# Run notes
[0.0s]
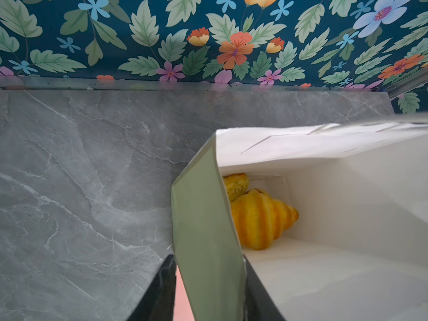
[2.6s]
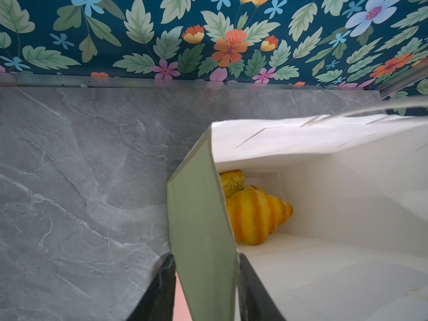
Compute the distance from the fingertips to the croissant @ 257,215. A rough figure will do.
That's about 7 inches.
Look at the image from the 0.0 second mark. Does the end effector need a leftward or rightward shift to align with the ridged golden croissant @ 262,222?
I'd say right.
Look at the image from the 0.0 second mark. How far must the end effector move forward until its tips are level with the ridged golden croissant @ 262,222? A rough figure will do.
5 inches.
